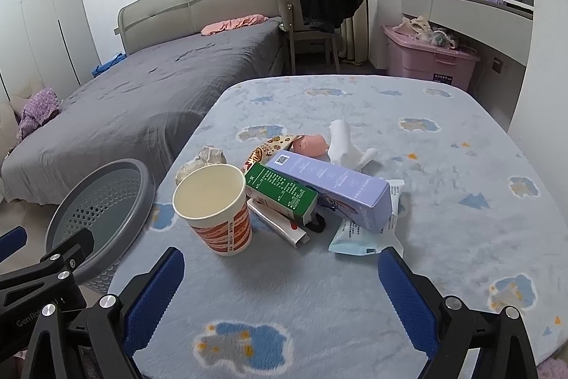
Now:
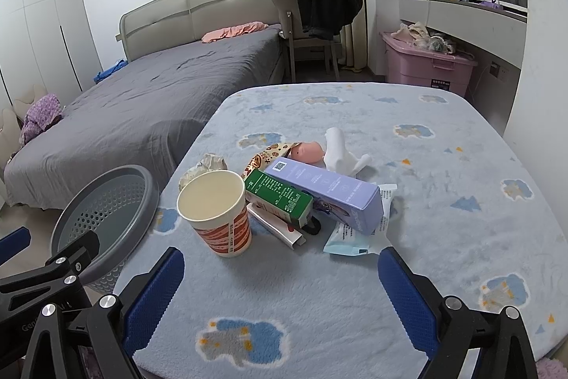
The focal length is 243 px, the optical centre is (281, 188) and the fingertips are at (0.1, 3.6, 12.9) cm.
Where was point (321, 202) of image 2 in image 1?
[326, 198]
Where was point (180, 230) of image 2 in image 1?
[176, 227]
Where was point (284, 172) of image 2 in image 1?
[287, 166]
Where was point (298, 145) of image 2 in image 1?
[301, 138]
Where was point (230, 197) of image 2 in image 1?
[229, 192]
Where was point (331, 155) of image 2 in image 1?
[335, 148]
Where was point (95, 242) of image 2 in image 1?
[89, 239]
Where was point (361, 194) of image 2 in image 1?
[370, 190]
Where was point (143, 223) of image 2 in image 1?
[139, 220]
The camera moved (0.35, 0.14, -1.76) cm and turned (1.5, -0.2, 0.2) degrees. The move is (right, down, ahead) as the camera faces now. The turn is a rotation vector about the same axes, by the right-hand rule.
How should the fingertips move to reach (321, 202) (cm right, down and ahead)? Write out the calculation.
In image 1: (326, 198)
Lens distortion: small
Corrected for the turn = (326, 198) rotated by (-1.5, 0.2, -0.2) degrees = (327, 204)
Shift in x = 327 - 321 = 6 px, too small to triangulate
Estimated depth ≈ 25.6 cm
Right of the camera = (x - centre x) * depth / focal length = (321 - 281) * 25.6 / 243 = 4.2 cm
Down from the camera = (y - centre y) * depth / focal length = (202 - 188) * 25.6 / 243 = 1.5 cm
Offset = (right, down, depth) - fingertips = (4.2, 1.5, 25.6) - (0.1, 3.6, 12.9) = (4.1, -2.1, 12.7) cm
Would the fingertips close on that exact spot? no
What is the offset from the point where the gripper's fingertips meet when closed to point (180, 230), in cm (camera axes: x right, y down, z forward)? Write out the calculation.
In image 1: (176, 227)
Lens distortion: small
Corrected for the turn = (176, 227) rotated by (-1.5, 0.2, -0.2) degrees = (177, 234)
Shift in y = 234 - 230 = 4 px, too small to triangulate
Estimated depth ≈ 31.0 cm
Right of the camera ≈ -13.9 cm
Down from the camera ≈ 5.7 cm
Offset = (right, down, depth) - fingertips = (-13.9, 5.7, 31.0) - (0.1, 3.6, 12.9) = (-14.0, 2.1, 18.1) cm
Would the fingertips close on that exact spot? no
